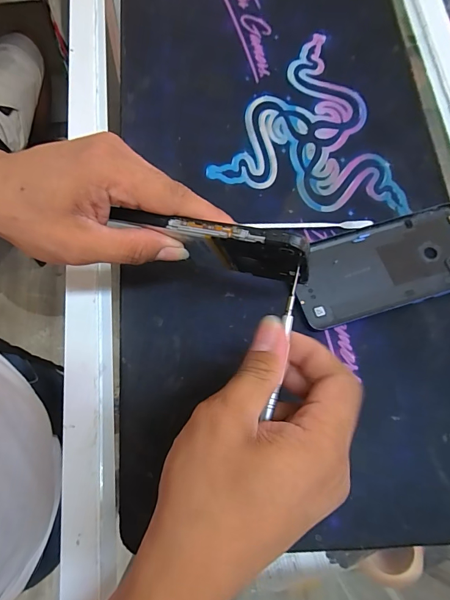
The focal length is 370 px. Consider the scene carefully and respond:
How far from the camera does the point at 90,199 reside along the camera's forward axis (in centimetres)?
20.2

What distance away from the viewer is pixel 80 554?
238mm

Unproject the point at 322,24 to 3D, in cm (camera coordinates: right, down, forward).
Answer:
(9.8, -29.3, 43.6)

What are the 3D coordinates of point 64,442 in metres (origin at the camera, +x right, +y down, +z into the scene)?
(-0.125, 0.110, 0.264)

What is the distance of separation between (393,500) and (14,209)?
315 millimetres

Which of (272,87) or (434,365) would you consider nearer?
(434,365)

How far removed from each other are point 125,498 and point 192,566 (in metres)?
0.133

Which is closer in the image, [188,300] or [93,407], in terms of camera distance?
[93,407]

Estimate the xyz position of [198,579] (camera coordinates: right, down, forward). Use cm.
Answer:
(-1.2, 11.6, 14.5)

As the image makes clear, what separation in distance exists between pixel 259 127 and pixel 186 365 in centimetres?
24.4

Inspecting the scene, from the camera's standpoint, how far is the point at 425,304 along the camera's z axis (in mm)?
323

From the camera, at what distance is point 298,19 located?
438 mm

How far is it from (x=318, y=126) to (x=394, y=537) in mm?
354

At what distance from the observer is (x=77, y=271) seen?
1.017 ft

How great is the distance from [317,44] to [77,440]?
45.3 centimetres

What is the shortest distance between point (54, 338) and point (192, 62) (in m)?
1.177

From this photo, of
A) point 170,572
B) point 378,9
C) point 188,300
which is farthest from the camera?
point 378,9

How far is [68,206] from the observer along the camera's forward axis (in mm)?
199

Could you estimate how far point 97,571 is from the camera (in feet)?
0.767

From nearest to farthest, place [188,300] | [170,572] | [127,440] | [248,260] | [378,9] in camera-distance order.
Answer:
[170,572] < [248,260] < [127,440] < [188,300] < [378,9]

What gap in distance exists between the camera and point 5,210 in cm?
20.0

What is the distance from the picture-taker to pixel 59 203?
197 mm

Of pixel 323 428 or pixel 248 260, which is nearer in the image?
pixel 323 428
